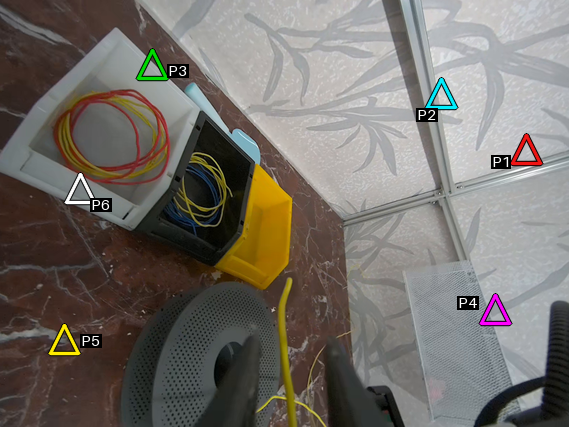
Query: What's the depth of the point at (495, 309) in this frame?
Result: about 25 in
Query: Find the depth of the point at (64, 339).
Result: about 10 in
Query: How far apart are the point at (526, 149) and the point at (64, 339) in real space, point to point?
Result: about 41 in
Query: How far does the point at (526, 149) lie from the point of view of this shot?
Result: about 26 in
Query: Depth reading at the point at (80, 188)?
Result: about 10 in
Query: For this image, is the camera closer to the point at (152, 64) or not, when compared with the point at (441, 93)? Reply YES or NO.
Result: YES
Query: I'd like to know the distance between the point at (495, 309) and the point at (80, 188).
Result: about 36 in
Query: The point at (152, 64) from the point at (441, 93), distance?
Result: about 24 in
